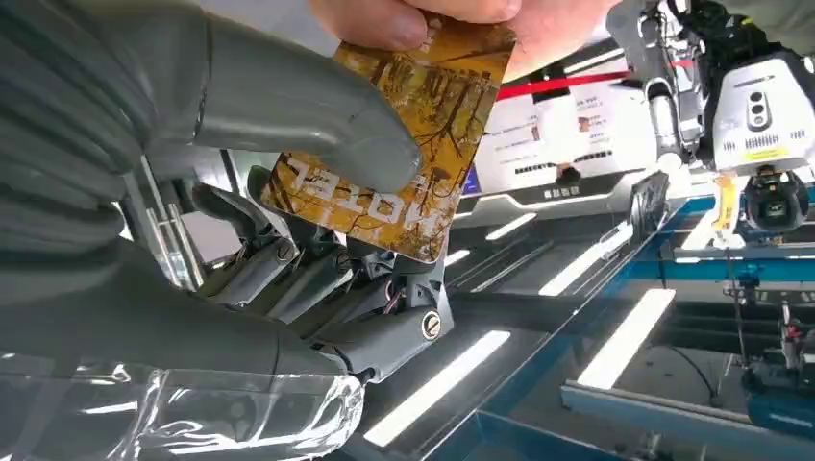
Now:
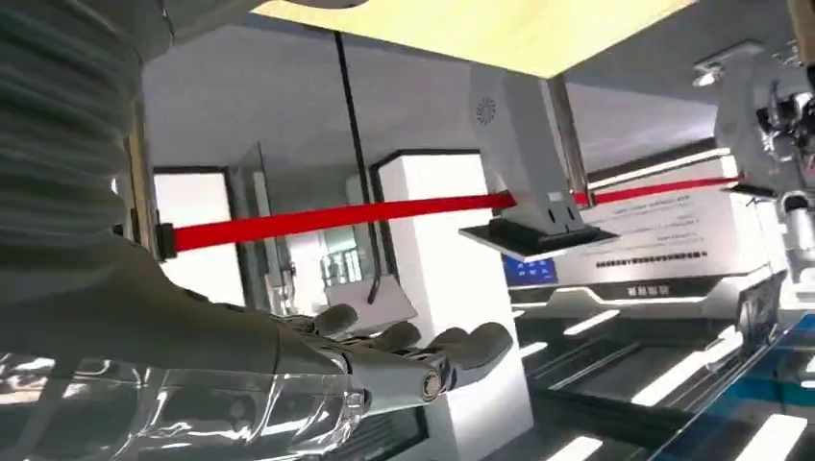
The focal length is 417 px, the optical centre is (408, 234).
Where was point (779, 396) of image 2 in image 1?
[662, 273]
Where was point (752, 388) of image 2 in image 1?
[639, 270]
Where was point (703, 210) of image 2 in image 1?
[609, 110]
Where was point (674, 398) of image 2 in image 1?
[576, 286]
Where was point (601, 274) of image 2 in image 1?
[519, 180]
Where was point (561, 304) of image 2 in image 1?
[485, 212]
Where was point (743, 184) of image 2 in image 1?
[628, 79]
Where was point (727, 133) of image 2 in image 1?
[617, 26]
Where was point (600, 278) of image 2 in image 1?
[519, 184]
